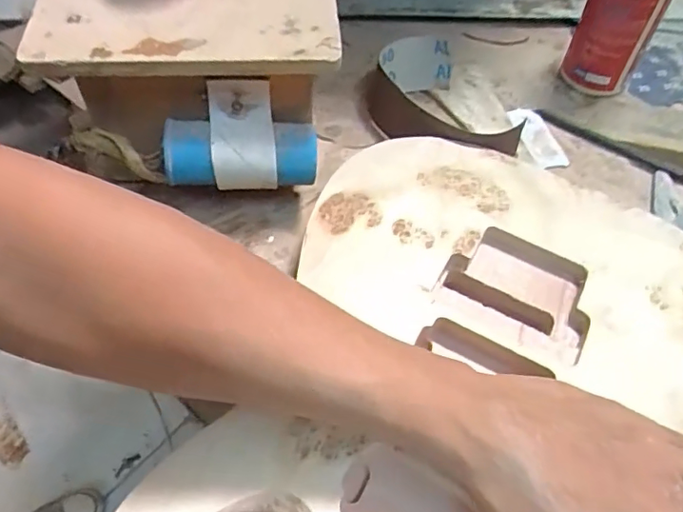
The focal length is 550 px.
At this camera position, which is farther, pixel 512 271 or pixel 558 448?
pixel 512 271

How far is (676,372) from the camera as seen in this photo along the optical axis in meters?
0.323

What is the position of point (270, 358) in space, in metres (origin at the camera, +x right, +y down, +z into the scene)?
(-0.030, 0.043, 0.228)

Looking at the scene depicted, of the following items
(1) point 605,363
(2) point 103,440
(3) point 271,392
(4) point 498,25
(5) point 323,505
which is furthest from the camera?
(2) point 103,440

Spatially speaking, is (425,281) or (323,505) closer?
(323,505)

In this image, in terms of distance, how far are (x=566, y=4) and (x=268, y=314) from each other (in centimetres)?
54.1

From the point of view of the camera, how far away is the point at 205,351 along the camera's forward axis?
8.86 inches

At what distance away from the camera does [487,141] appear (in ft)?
1.396

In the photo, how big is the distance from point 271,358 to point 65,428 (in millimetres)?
957

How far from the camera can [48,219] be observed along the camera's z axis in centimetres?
21.1

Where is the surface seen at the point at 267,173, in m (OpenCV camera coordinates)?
(-0.052, -0.058, 0.382)

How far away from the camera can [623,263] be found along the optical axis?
36.1cm

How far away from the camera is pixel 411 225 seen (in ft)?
1.208

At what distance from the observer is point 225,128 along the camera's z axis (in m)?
0.378

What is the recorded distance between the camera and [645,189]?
462 mm

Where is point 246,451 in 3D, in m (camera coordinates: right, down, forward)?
(-0.050, 0.104, 0.289)

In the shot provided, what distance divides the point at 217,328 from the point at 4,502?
0.984m

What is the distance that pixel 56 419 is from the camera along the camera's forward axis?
3.343 ft

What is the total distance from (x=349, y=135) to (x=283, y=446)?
0.935ft

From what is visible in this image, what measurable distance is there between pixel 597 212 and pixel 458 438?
0.752ft

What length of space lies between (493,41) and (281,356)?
1.584 feet

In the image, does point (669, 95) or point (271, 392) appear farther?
point (669, 95)

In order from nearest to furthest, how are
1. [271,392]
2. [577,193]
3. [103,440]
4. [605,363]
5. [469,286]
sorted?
[271,392] < [605,363] < [469,286] < [577,193] < [103,440]
